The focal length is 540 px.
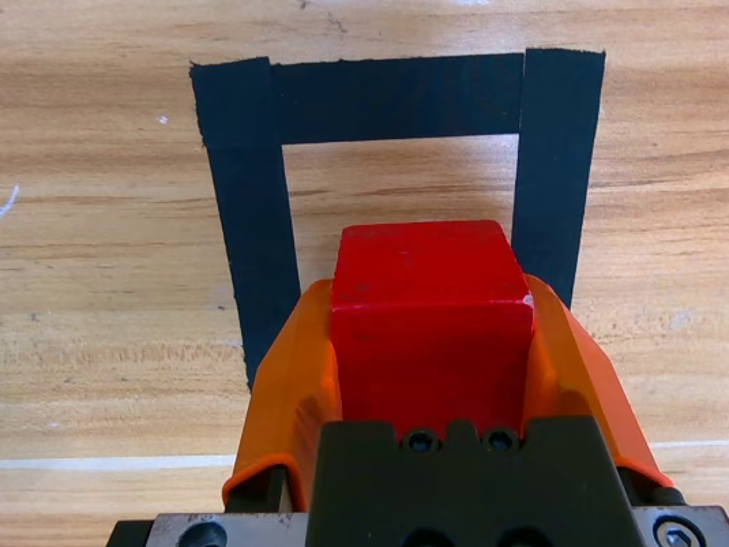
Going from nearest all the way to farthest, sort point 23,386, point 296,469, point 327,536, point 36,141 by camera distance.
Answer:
point 327,536, point 296,469, point 36,141, point 23,386

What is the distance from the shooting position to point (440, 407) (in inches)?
4.69

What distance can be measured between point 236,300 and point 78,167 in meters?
0.056

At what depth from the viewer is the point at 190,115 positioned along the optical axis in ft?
0.456

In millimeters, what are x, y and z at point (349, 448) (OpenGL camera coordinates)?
(-2, -25, -77)

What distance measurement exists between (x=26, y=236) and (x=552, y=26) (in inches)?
6.04

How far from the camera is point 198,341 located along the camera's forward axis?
0.172 meters

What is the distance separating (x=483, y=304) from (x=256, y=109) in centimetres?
7.7

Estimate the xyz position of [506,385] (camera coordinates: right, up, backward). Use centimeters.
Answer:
(3.1, -2.4, -11.6)

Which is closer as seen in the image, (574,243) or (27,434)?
(574,243)

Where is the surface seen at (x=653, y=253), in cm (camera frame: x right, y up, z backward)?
(8.4, 0.6, -15.1)

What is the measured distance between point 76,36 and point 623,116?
13.8 centimetres

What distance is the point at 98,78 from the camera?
0.446 feet

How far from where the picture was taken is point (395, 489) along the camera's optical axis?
71 mm

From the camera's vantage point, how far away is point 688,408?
0.581 feet

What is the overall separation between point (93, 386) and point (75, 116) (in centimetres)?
8.9

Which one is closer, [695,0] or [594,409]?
[594,409]

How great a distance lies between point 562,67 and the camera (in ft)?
0.425

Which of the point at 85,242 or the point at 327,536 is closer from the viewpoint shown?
the point at 327,536

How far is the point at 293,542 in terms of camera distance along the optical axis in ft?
0.245

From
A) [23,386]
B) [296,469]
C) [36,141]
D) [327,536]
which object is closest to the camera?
[327,536]

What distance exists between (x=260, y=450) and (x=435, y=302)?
4.3 cm

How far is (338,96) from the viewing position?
0.444 feet
